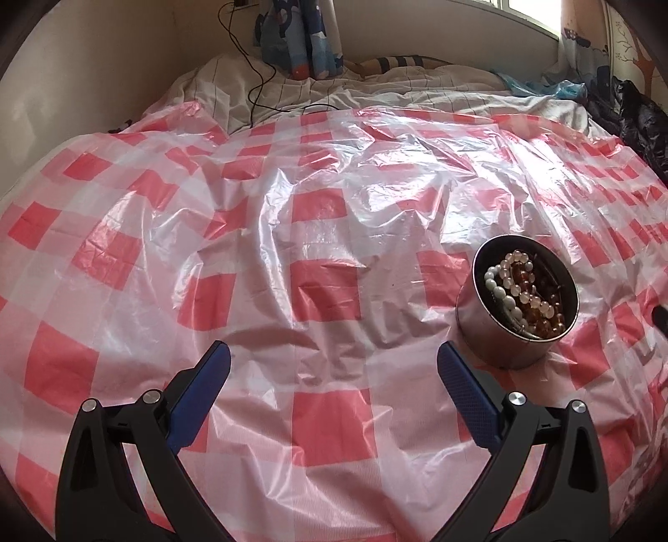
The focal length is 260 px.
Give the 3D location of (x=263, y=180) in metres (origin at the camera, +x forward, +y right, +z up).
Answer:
(0.306, -0.088, 0.116)

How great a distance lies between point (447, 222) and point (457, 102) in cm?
52.7

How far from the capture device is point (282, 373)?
0.173m

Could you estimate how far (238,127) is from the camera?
543 mm

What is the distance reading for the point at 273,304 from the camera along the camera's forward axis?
20.3 cm

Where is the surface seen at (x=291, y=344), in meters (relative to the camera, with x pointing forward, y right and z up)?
(0.187, -0.031, -0.055)

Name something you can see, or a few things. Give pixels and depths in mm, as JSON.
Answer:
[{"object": "red-and-white checked plastic sheet", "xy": [317, 250], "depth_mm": 231}, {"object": "round metal tin", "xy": [493, 338], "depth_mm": 144}]

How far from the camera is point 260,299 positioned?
0.206 metres

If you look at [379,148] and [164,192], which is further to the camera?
[379,148]

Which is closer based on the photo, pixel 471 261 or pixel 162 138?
pixel 471 261

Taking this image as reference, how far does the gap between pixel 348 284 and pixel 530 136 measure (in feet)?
1.949

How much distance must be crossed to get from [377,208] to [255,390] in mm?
208

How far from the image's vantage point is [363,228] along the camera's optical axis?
0.242 meters

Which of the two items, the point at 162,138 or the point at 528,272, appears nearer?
the point at 528,272

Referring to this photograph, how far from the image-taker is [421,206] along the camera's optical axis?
26.4 cm

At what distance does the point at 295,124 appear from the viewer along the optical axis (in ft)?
1.575

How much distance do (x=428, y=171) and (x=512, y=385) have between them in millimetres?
287

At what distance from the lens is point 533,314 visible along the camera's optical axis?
0.134 meters
